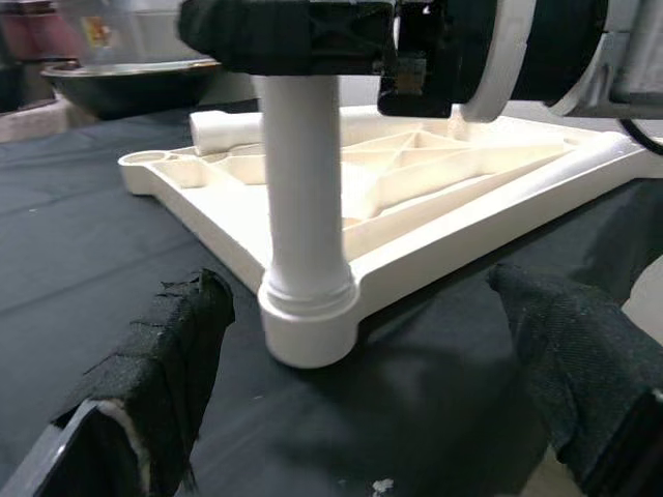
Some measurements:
- Give me the depth of point 321,397. Report lengths in centimeters. Format: JSON
- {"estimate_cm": 19.5}
- Tell me the distance between the camera and point 586,35. Report lengths in centimeters. Format: JSON
- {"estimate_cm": 13.7}
- is point 410,424 behind point 88,425 depth-wise
Format: JSON
- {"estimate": true}
- What's the depth to point 566,358, in centimeters? Format: JSON
- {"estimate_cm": 7.5}
- Depth of point 557,289 from the viewer, in centimeters? Format: JSON
- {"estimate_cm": 8.3}
